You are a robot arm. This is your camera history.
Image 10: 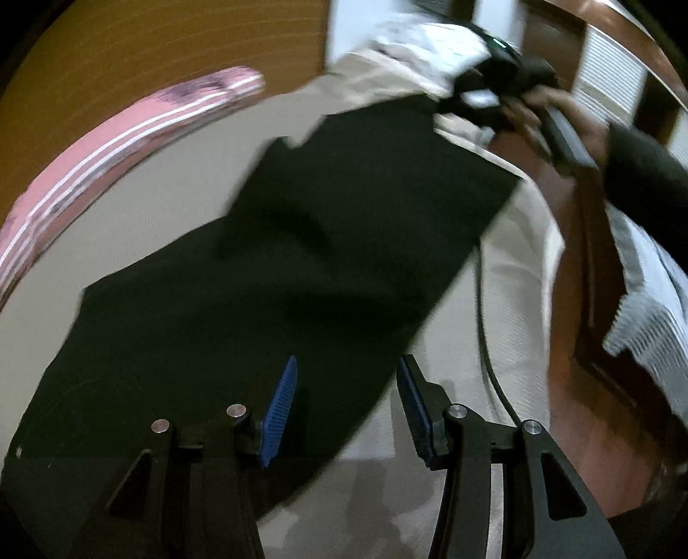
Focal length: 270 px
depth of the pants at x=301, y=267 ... 20.5 cm
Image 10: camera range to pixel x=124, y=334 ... 16.4 cm
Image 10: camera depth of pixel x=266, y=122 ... 40.2 cm
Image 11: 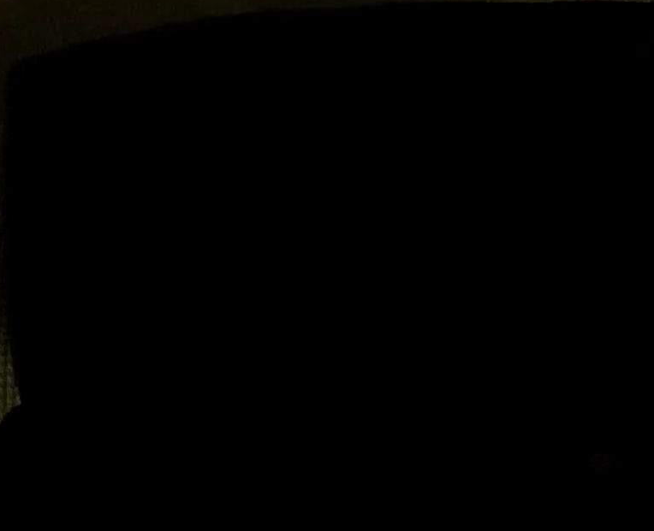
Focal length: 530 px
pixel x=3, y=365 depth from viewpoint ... 14.3 cm
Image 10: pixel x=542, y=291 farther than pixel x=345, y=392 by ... 5.7 cm
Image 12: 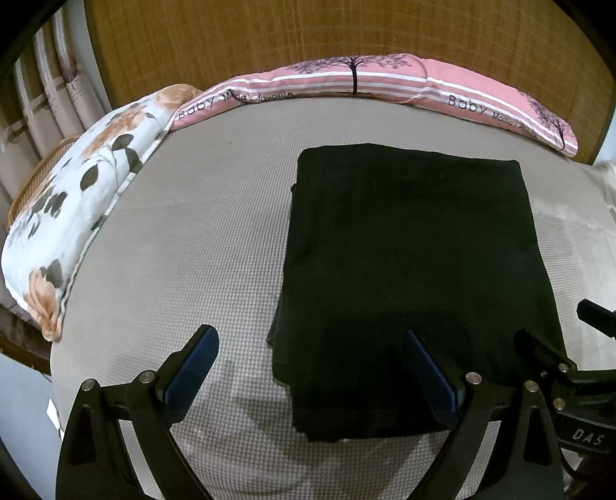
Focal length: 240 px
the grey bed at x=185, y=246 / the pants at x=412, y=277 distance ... 21.8 cm
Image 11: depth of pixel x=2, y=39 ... 20.3 cm
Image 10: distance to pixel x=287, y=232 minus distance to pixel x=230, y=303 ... 3.6 cm
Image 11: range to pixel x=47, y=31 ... 20.9 cm
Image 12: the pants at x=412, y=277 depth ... 15.6 cm
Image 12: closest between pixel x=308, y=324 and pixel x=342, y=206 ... Pixel x=308, y=324
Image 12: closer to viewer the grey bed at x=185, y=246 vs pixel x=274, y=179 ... The grey bed at x=185, y=246
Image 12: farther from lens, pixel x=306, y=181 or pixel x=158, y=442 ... Pixel x=306, y=181
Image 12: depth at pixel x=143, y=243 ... 24.3 cm
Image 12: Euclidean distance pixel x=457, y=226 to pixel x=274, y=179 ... 20.4 cm
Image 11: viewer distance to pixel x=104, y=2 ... 22.2 cm
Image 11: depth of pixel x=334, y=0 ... 24.2 cm
